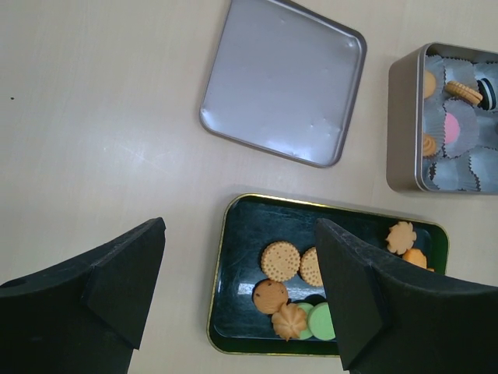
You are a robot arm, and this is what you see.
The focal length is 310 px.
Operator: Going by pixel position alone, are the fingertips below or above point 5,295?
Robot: above
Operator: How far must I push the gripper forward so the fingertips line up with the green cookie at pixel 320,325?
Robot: 0.022 meters
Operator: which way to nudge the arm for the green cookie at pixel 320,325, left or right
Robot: right
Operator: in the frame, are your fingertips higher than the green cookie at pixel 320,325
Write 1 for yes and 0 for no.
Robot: 1
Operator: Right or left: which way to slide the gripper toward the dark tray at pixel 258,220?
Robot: right
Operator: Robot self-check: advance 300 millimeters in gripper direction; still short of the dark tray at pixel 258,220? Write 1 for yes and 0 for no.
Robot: 0
